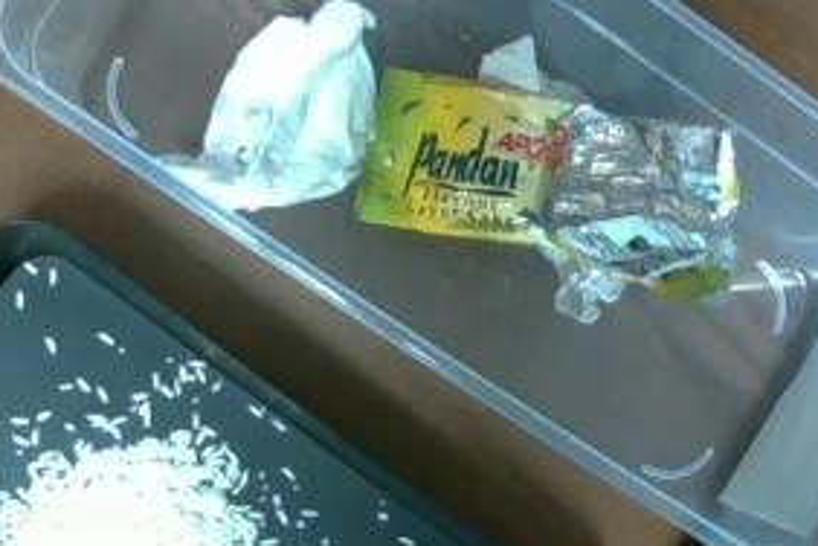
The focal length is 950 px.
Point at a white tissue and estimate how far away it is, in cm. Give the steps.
Location: (291, 114)
Edge pixels: (234, 65), (361, 157)
Size in pixels = √((361 − 234)² + (157 − 65)²) = 157 px
Physical size ≈ 5.5 cm
Distance from the camera = focal length × physical size ÷ size in pixels = 950 × 5.5 ÷ 157 = 33.3 cm
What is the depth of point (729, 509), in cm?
36.4
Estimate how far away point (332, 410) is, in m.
0.361
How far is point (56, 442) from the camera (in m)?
0.341
